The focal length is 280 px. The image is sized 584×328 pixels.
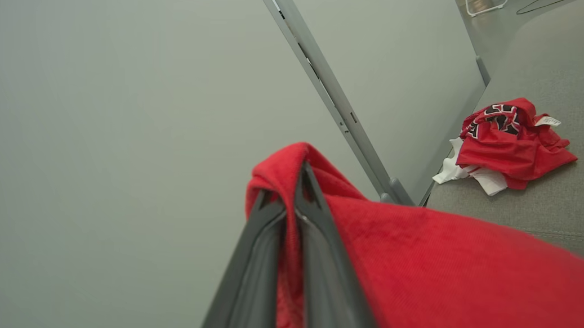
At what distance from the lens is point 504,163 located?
44.1 cm

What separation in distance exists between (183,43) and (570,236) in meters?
0.70

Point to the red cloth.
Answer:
(456, 274)

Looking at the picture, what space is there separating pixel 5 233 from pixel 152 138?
0.24 metres

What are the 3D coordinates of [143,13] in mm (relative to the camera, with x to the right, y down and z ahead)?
(-271, -276, 471)

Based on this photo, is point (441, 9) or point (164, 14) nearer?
point (164, 14)

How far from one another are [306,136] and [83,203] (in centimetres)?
48.0

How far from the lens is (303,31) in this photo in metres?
0.70

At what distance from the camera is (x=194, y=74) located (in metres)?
0.53

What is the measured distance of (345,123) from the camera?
798mm

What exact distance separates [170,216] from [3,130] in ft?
0.90

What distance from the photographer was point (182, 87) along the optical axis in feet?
1.69

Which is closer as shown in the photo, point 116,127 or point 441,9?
point 116,127

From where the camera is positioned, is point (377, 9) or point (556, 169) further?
point (377, 9)

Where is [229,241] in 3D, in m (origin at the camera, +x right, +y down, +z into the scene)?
(-0.127, 0.157, 0.559)

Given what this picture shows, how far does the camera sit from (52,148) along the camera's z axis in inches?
15.27

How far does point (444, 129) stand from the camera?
3.615 ft

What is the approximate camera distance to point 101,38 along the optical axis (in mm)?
430
